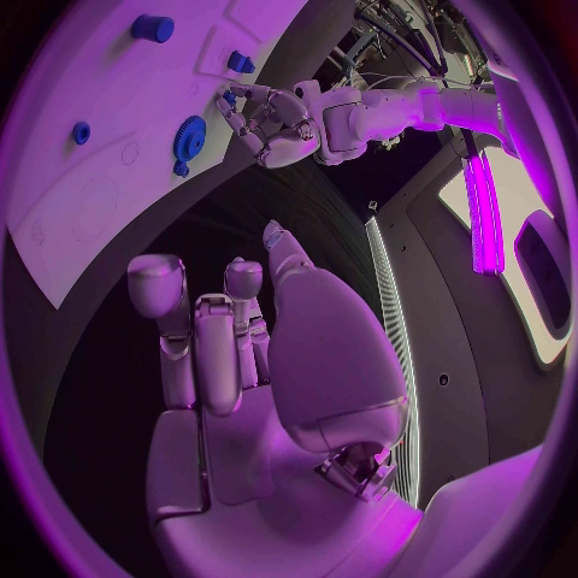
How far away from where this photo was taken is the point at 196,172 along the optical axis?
0.873 ft

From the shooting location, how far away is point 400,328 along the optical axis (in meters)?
1.60

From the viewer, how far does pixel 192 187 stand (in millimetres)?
289

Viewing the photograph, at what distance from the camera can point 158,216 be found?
0.23 meters

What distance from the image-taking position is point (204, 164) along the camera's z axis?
272 millimetres

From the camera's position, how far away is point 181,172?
19.9cm

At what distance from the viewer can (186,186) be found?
0.27 m

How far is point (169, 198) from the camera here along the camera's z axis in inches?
9.37

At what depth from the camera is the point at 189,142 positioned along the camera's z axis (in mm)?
171
